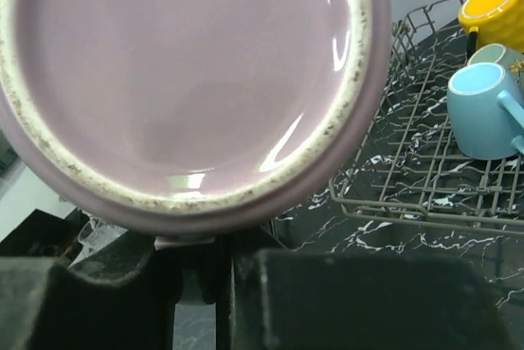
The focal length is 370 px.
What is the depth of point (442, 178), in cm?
50.9
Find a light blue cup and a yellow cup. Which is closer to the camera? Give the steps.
Light blue cup: pixel (484, 101), depth ≈ 42.3 cm
Yellow cup: pixel (491, 16), depth ≈ 52.2 cm
Depths: 42.3 < 52.2
Closer: light blue cup
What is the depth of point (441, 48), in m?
0.701
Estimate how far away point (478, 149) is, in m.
0.470
